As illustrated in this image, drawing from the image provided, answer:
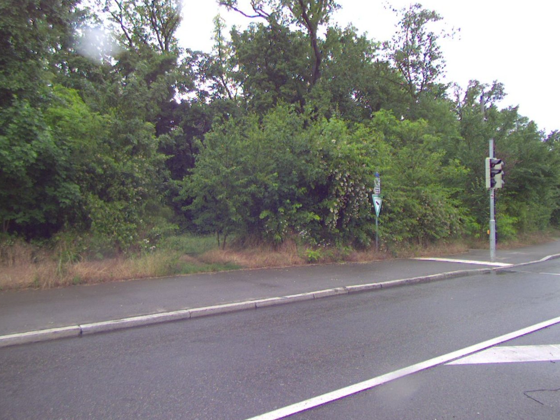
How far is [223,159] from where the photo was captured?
14189 mm

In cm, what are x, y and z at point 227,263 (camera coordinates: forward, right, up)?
(1216, -145, -140)

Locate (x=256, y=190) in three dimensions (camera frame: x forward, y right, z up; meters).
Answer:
(13.38, -0.72, 0.56)

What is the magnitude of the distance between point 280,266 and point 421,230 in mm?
8386

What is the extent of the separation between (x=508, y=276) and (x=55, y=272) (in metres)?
10.3

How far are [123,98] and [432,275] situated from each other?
9.58 meters

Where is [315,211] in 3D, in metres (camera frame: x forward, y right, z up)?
(14.69, 1.11, -0.05)

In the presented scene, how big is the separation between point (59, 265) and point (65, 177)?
8.20ft

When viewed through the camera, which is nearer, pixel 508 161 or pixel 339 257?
pixel 339 257

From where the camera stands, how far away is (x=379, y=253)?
1554cm

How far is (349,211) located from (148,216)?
6.32 m

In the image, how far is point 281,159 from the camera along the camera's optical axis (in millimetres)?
13457

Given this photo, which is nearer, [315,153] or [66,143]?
[66,143]

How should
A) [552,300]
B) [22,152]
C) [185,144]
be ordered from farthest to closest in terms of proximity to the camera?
[185,144], [22,152], [552,300]

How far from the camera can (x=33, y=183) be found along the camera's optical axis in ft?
34.3

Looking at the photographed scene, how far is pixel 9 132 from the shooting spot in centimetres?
929

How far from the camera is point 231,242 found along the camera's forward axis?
15.2 meters

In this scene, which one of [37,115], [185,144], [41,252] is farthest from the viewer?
[185,144]

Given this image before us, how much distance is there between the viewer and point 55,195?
10286 mm

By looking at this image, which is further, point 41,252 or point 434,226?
point 434,226

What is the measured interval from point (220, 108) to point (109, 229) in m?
15.5

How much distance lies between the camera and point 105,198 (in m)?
12.4

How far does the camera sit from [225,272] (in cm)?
1217
